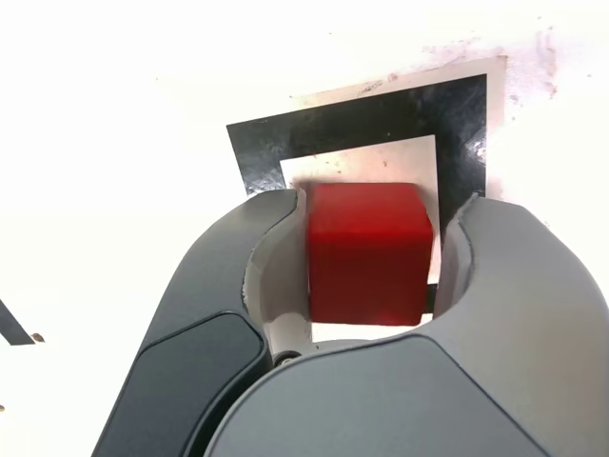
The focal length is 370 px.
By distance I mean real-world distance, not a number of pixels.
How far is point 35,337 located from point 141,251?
0.11 m

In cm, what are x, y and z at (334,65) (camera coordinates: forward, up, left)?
(13.2, 5.9, -1.2)

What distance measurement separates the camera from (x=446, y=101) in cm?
13.3

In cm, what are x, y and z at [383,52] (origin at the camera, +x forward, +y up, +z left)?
(12.8, 6.1, -2.8)

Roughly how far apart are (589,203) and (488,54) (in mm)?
72

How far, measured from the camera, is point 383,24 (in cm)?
12.4

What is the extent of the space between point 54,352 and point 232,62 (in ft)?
0.72

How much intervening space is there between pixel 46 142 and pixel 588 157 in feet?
0.72

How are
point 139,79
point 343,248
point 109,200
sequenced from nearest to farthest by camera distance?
point 343,248 → point 139,79 → point 109,200

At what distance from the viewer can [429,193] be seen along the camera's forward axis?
0.494 ft

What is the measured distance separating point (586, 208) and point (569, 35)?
6.6cm

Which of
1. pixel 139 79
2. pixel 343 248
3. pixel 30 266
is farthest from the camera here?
pixel 30 266

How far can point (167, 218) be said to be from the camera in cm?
17.4

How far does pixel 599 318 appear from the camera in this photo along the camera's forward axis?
6.2 centimetres

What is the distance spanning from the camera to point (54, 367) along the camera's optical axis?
0.24 m

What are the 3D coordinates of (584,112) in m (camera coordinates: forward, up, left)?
(0.128, 0.041, -0.099)

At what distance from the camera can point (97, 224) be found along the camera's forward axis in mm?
181

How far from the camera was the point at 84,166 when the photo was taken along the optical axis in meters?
0.17

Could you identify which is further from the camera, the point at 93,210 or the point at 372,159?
the point at 93,210

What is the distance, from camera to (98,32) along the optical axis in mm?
138

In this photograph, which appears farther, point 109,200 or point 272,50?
point 109,200

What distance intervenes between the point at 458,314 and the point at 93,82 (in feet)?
0.51
